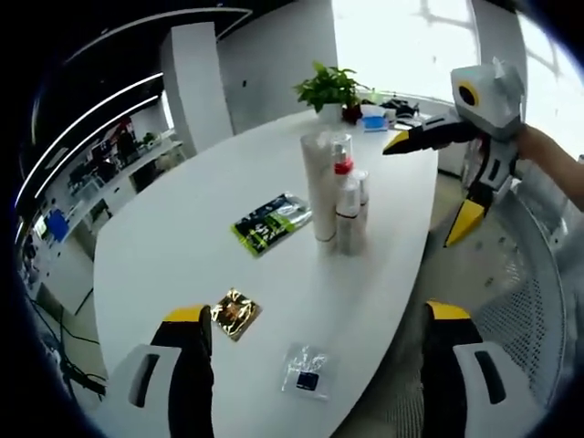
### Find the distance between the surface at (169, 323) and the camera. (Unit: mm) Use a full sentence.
The z-distance from the camera to the surface at (169, 323) is 67 mm.

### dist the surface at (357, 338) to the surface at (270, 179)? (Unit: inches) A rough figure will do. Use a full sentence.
The Euclidean distance from the surface at (357, 338) to the surface at (270, 179) measures 18 in.

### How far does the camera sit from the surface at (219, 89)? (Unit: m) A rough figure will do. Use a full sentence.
Along the camera's viewing axis, the surface at (219, 89) is 2.08 m out.

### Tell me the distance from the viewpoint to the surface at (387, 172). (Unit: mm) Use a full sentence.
The surface at (387, 172) has a depth from the camera of 486 mm.

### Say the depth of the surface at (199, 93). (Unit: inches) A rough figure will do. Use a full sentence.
The estimated depth of the surface at (199, 93) from the camera is 73 in.

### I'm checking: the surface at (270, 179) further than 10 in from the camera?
Yep.

